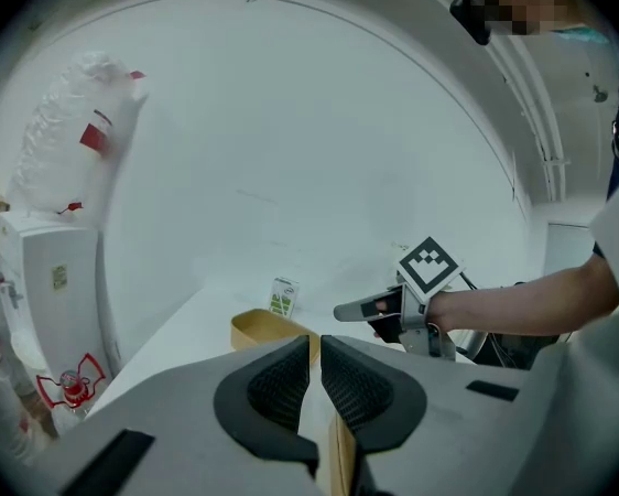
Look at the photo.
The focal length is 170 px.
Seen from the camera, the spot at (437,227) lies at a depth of 661 mm.
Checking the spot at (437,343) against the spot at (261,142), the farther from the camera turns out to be the spot at (261,142).
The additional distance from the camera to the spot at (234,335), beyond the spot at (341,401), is 186 mm.
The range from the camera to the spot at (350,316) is 239 mm.
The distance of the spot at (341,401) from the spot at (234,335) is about 249 mm.
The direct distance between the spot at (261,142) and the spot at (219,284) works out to 452 mm.
